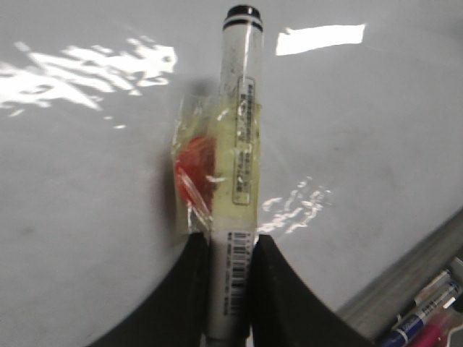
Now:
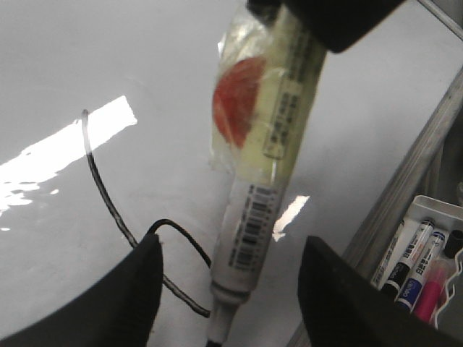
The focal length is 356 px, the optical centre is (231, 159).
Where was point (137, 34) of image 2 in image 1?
out of view
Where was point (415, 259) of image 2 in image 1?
[424, 298]
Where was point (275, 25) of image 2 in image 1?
moved
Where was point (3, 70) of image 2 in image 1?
out of view
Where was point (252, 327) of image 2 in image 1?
hidden
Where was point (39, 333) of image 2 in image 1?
on the gripper
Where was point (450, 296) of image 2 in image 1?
[446, 345]
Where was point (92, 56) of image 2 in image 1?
out of view
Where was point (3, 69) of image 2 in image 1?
out of view
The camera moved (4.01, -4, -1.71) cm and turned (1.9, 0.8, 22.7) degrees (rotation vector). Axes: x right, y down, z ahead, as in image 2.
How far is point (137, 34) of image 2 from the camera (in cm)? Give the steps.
Match in image 1: out of view, so can't triangulate
Depth by eye ~ 24.4 cm
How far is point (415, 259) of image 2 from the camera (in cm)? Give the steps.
Match in image 1: (424, 298)
Lens distortion: small
Corrected for the turn = (424, 298) rotated by (-1.9, -0.8, -22.7) degrees = (460, 225)
Parallax in x = 460 - 415 = 45 px
Pixels from centre = 460 - 231 = 229 px
Depth = (focal length * move right - pixels from centre * move ahead) / parallax = (356 * 4.01 - 229 * (-1.71)) / 45 = (1427.56 - (-391.59)) / 45 = 1819.15 / 45 = 40.4 cm
